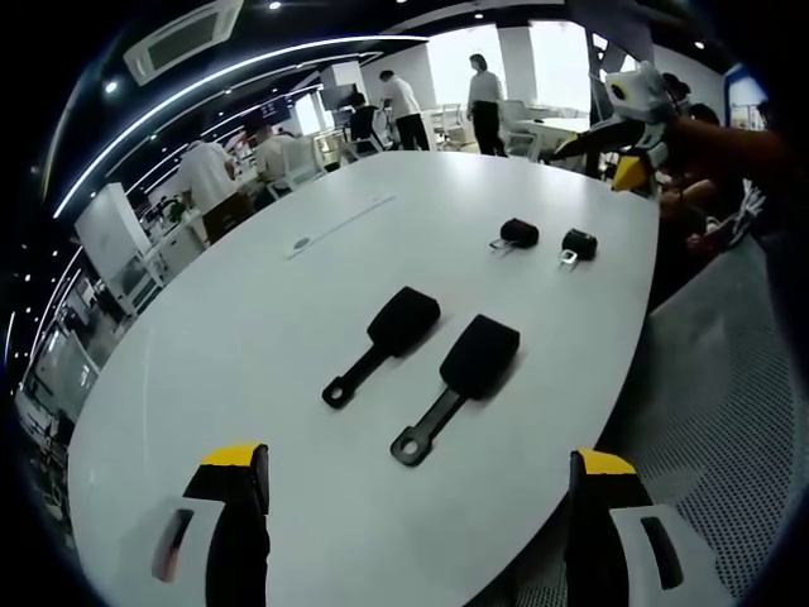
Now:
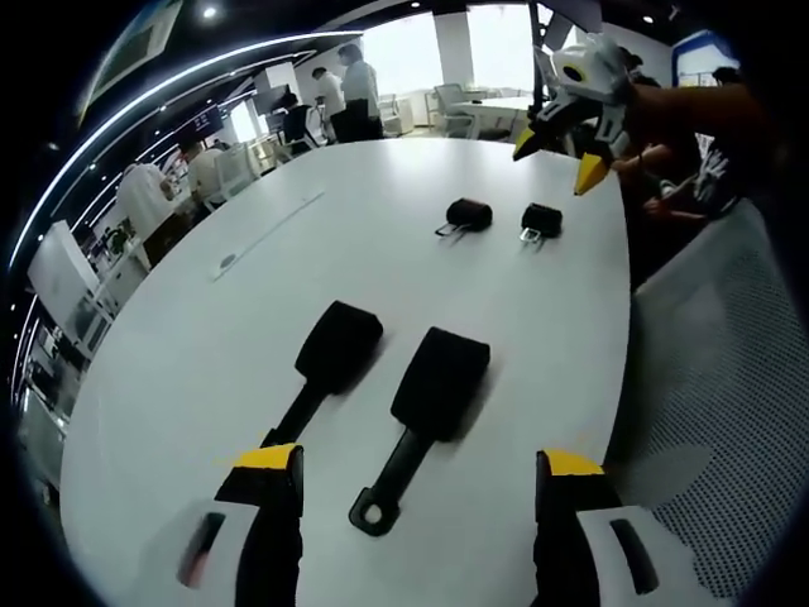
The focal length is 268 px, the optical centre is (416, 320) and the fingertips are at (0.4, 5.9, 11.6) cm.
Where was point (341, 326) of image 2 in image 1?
[408, 306]
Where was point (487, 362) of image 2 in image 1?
[517, 345]
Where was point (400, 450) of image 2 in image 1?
[440, 403]
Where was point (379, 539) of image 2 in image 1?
[412, 468]
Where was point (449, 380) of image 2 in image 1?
[486, 352]
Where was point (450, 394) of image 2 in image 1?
[485, 363]
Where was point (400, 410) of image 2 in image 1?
[445, 372]
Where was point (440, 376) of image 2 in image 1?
[480, 349]
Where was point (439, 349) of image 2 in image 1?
[481, 331]
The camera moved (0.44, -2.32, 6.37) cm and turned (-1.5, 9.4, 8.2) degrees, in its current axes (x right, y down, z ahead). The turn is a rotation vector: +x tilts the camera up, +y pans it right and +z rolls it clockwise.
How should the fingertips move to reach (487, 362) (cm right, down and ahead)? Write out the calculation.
In image 1: (517, 345)
Lens distortion: small
Without the rotation = (517, 345) rotated by (1.5, -9.4, -8.2) degrees = (471, 326)
Parallax in y = 326 − 362 = -36 px
Pixels from centre = 326 − 320 = 6 px
Depth = (focal length × move down − pixels from centre × move ahead) ÷ parallax = (268 × (-2.32) − 6 × 6.37) ÷ (-36) = (-621.76 − 38.22) ÷ (-36) = -659.98 ÷ (-36) = 18.3 cm
Right of the camera ≈ 5.0 cm
Down from the camera ≈ 2.9 cm
Offset = (right, down, depth) − fingertips = (5.0, 2.9, 18.3) − (0.4, 5.9, 11.6) = (4.6, -3.0, 6.7) cm
Would closing now pinch that exact spot? no
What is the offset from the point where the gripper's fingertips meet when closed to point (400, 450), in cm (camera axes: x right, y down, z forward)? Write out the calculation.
In image 1: (440, 403)
Lens distortion: too large to triangulate
Depth ≈ 16.7 cm
Right of the camera ≈ -1.1 cm
Down from the camera ≈ 8.8 cm
Offset = (right, down, depth) − fingertips = (-1.1, 8.8, 16.7) − (0.4, 5.9, 11.6) = (-1.5, 2.9, 5.1) cm
Would closing now pinch that exact spot? no
